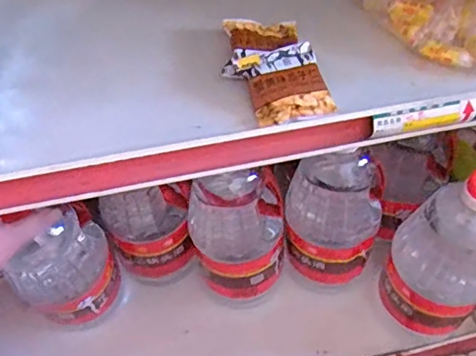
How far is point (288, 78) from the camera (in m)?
0.429
